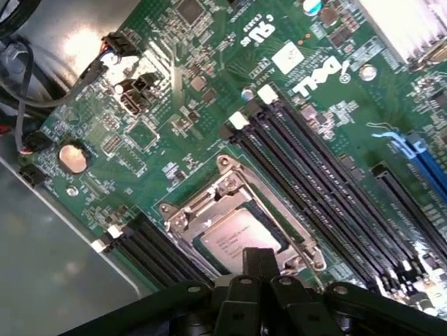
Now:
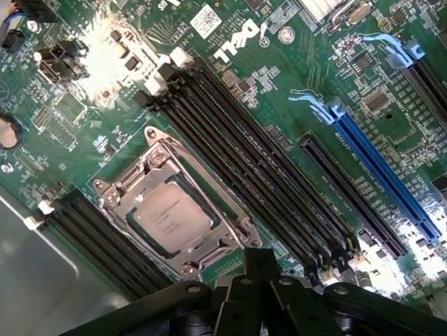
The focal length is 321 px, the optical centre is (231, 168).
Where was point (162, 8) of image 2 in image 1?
[244, 44]
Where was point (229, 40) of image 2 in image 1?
[310, 75]
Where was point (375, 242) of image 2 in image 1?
[439, 266]
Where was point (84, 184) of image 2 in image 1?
[149, 207]
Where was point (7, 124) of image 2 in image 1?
[78, 150]
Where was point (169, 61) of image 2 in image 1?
[254, 97]
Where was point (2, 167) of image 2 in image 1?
[68, 190]
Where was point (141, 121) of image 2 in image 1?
[213, 149]
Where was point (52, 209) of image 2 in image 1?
[121, 233]
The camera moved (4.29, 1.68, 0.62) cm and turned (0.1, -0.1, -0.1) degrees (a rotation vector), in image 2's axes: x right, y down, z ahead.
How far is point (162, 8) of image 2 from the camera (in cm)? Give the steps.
In image 1: (244, 44)
Lens distortion: small
Corrected for the turn = (244, 44) rotated by (-0.1, 0.1, 0.1) degrees = (245, 45)
Disparity in x = 245 − 162 = 83 px
Pixels from centre = 245 − 231 = 14 px
Depth = (focal length × move right − pixels from centre × move ahead) / disparity = (321 × 4.29 − 14 × 0.62) / 83 = (1377.09 − 8.68) / 83 = 1368.41 / 83 = 16.5 cm
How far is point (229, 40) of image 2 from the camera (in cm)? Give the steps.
In image 1: (310, 75)
Lens distortion: small
Corrected for the turn = (310, 75) rotated by (-0.1, 0.1, 0.1) degrees = (311, 76)
Disparity in x = 311 − 229 = 82 px
Pixels from centre = 311 − 231 = 80 px
Depth = (focal length × move right − pixels from centre × move ahead) / disparity = (321 × 4.29 − 80 × 0.62) / 82 = (1377.09 − 49.6) / 82 = 1327.49 / 82 = 16.2 cm
